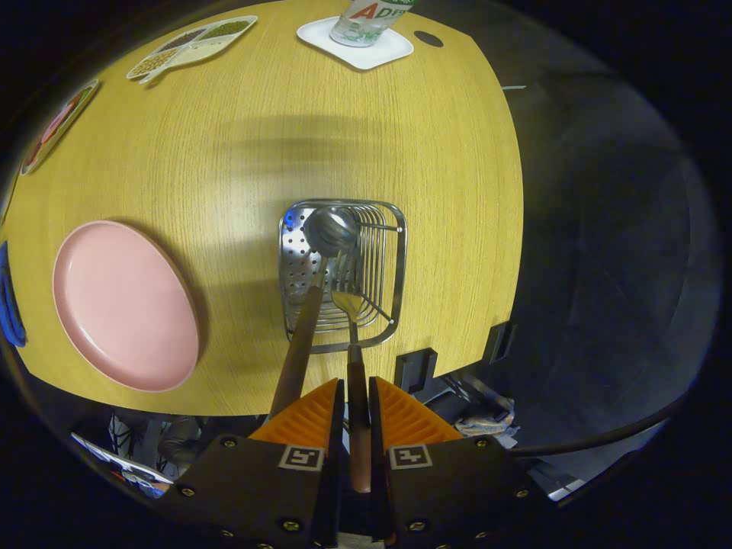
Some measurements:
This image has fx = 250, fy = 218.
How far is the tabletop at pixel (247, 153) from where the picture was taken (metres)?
I'd estimate 0.191 m.

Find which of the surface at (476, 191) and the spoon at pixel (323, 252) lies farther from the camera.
The surface at (476, 191) is further.

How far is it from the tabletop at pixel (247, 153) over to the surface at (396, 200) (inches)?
Roughly 6.4 in in a straight line.

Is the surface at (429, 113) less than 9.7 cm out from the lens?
no

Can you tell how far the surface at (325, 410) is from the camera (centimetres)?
The camera is 9.6 cm from the surface at (325, 410).

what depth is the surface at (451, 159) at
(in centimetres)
26.7 cm.

